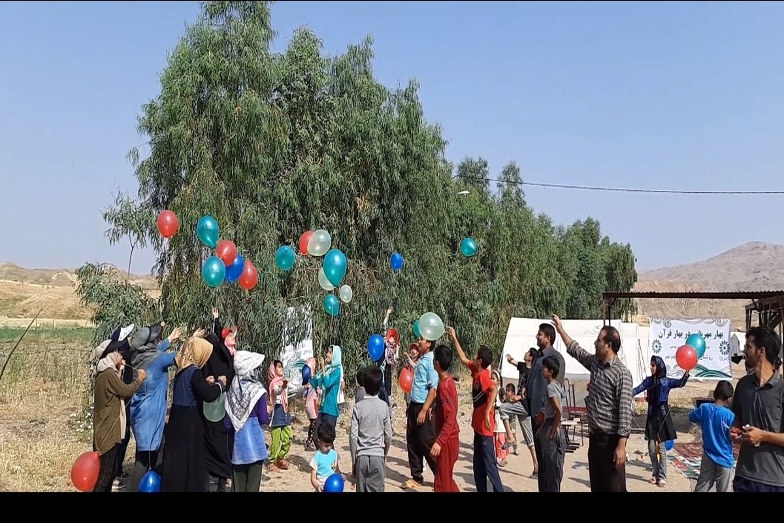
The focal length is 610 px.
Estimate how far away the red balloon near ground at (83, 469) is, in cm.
474.6
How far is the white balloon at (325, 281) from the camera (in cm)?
821.1
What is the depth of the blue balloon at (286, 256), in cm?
796.5
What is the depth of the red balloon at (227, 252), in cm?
667.6
